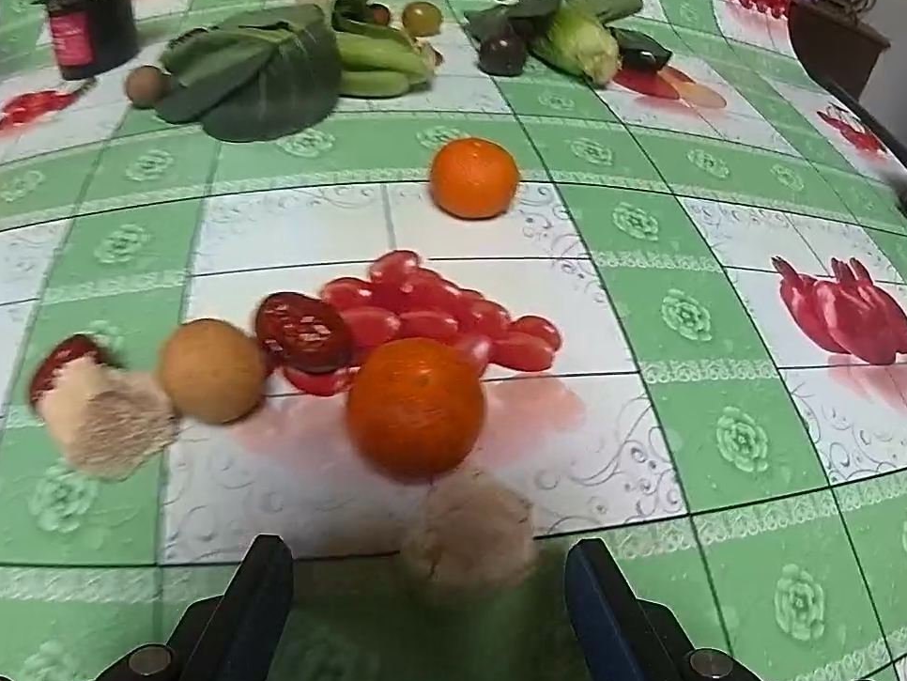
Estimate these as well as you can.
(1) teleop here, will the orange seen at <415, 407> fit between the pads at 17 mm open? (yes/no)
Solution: no
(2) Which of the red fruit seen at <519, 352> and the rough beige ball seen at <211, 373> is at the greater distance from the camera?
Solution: the red fruit
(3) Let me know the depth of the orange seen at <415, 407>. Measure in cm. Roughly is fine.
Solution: 13 cm
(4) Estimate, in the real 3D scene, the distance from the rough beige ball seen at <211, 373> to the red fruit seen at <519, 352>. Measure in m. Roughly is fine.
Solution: 0.09 m
